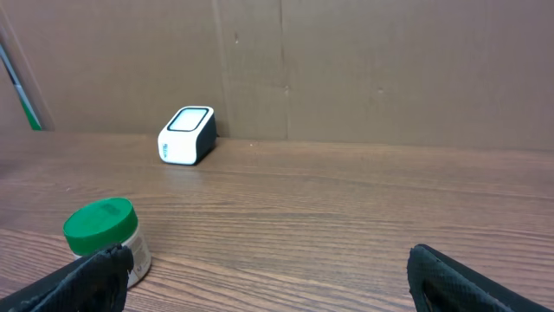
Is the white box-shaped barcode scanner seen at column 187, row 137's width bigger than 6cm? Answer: yes
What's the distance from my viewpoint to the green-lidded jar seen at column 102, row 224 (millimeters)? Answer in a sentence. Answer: The z-distance from the camera to the green-lidded jar seen at column 102, row 224 is 279mm.
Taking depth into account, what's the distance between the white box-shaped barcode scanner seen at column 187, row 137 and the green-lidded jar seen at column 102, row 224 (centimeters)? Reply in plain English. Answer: Straight-line distance, the white box-shaped barcode scanner seen at column 187, row 137 to the green-lidded jar seen at column 102, row 224: 29.3cm.
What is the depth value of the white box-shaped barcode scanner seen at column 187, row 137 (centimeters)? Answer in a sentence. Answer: In this image, the depth of the white box-shaped barcode scanner seen at column 187, row 137 is roughly 55.3cm.
